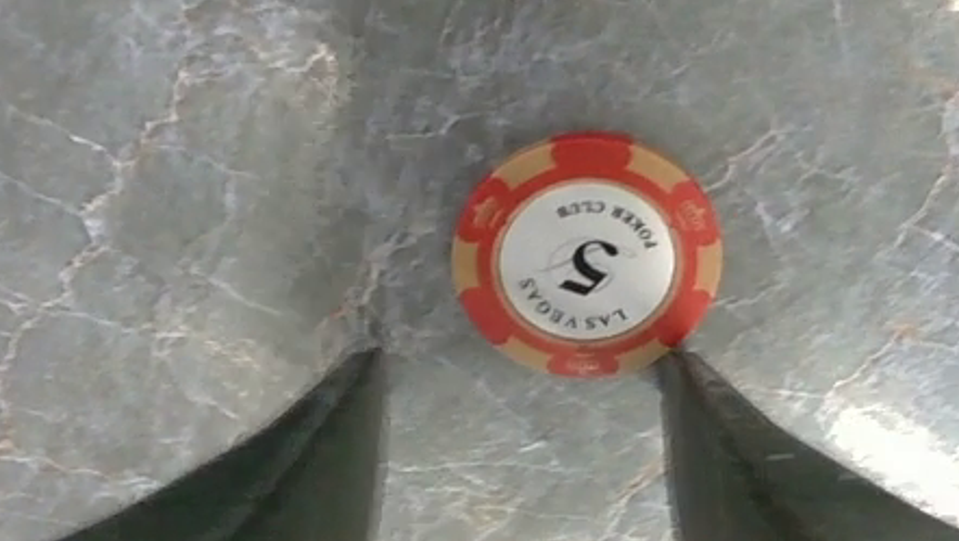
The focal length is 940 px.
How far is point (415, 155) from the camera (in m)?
0.14
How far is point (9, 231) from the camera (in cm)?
14.0
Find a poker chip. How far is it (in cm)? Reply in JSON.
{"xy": [586, 257], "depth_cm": 14.0}
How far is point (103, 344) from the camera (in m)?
0.15
